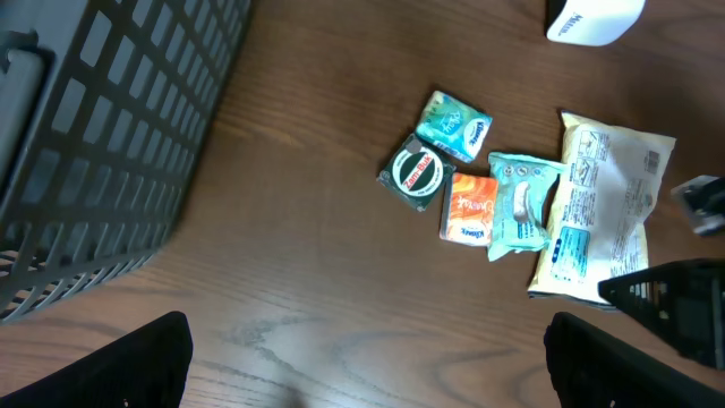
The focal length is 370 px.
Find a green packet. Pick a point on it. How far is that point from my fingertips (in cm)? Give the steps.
Where the fingertips would meet: at (361, 334), depth ≈ 9.5 cm
Green packet: at (416, 173), depth ≈ 40.2 cm
Forward = object depth − fingertip depth = 40.2 − 9.5 = 30.7 cm
Right of the fingertips ≈ 5.7 cm
Down from the fingertips ≈ -6.7 cm
Straight-line distance = √(forward² + right² + down²) = √(30.7² + 5.7² + (-6.7)²) = 31.9 cm
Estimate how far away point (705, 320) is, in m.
0.25
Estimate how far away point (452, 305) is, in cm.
42.0
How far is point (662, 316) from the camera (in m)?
0.28
